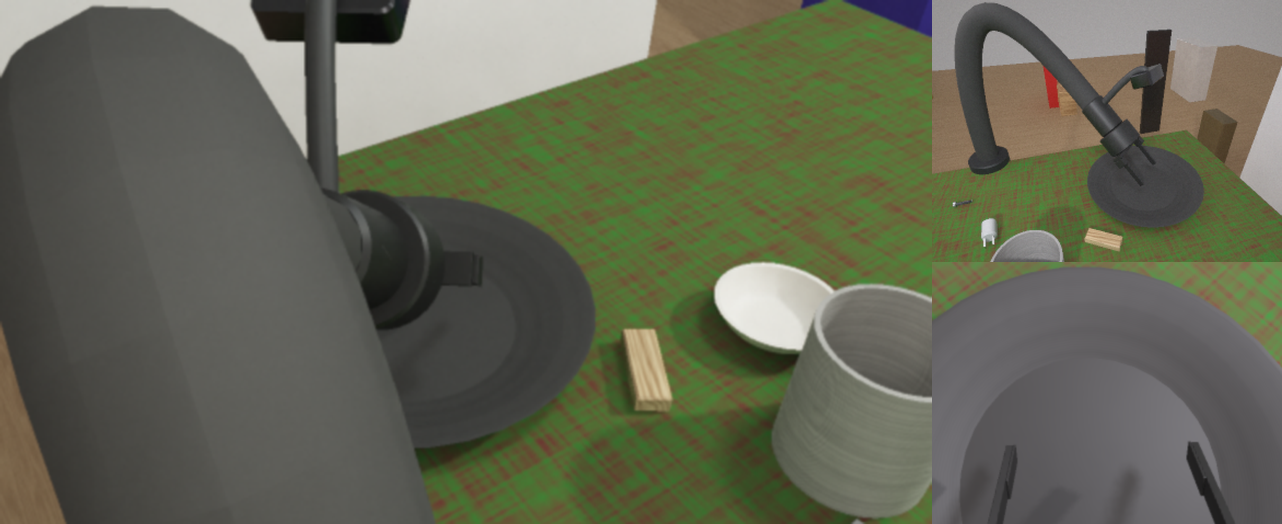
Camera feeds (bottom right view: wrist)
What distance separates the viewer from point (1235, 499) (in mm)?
217

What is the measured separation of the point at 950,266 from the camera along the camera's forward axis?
0.768 feet

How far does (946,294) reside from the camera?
229 millimetres

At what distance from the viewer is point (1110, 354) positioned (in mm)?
230

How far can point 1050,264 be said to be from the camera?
0.246 m

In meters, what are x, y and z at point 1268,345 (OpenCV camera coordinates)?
(0.101, -0.031, 0.254)

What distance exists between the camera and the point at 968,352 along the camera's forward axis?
0.207 meters

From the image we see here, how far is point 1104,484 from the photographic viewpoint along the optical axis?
0.690 feet

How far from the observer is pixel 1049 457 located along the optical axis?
0.209 m

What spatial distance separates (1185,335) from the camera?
9.06 inches
